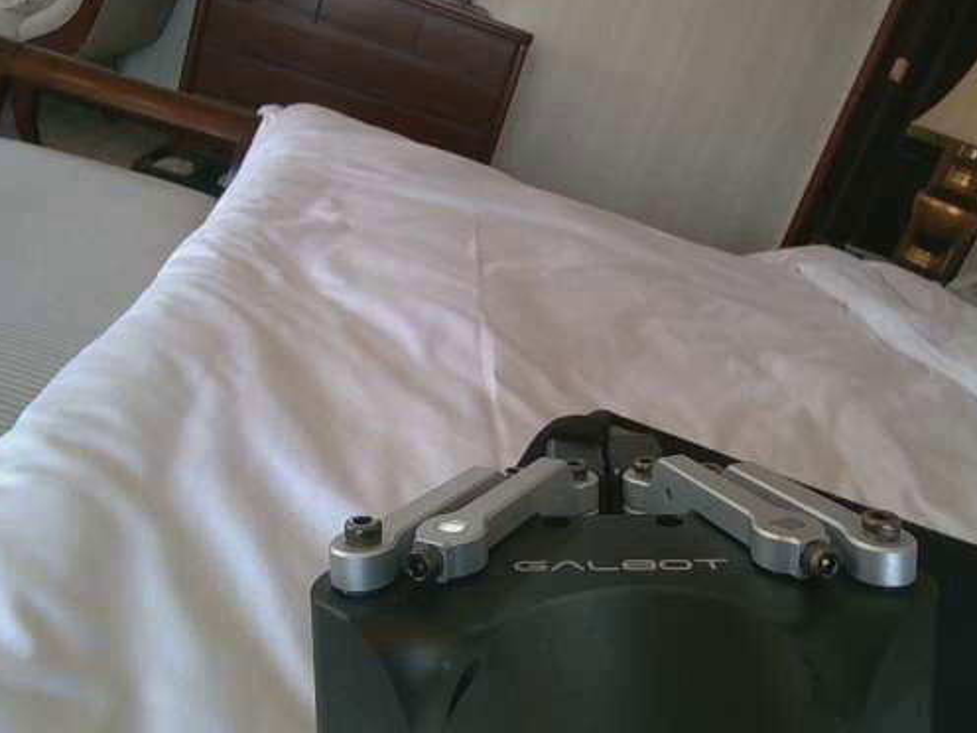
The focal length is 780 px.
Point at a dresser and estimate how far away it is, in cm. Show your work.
Pixel: (296, 24)
Edge pixels: (198, 6), (515, 88)
Apparent size = √((515 − 198)² + (88 − 6)²) = 327 px
True size ≈ 113.3 cm
Depth = focal length × true size ÷ apparent size = 780 × 113.3 ÷ 327 = 270.3 cm
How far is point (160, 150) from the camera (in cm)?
265.7
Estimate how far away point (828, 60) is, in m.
3.612
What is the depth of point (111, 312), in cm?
89.6
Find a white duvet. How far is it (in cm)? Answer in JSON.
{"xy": [383, 310], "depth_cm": 74.0}
